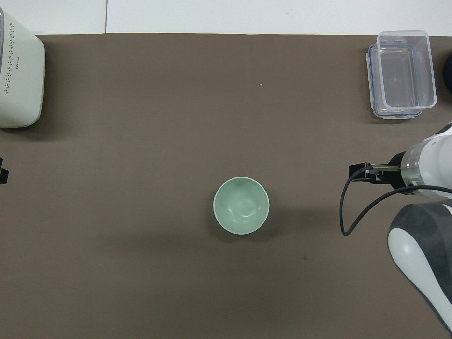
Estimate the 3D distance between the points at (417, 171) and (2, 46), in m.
0.860
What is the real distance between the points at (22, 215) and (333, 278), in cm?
80.3
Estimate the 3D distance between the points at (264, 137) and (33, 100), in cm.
59.0
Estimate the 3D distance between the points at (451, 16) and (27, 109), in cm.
114.1
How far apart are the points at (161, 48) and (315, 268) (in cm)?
70.5
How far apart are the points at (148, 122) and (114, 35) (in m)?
0.259
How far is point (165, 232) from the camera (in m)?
0.843
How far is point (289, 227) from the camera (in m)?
0.842
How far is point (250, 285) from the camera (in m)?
0.829
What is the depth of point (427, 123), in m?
0.877
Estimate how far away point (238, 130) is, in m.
0.874
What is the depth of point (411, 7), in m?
0.912
